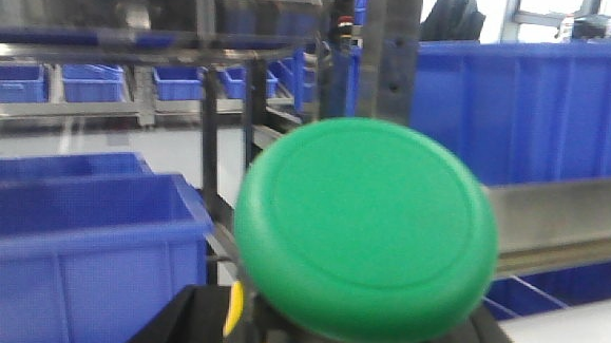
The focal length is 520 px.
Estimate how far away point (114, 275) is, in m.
0.523
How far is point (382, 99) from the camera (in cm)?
59.5
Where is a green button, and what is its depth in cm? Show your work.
Pixel: (366, 233)
Edges: (239, 198), (493, 267)
Span in pixels = √((493 − 239)² + (267 − 198)²) = 263 px
Real span ≈ 4.0 cm
Distance = focal length × real span / span in pixels = 520 × 4.0 / 263 = 7.9 cm
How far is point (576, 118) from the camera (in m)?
0.567
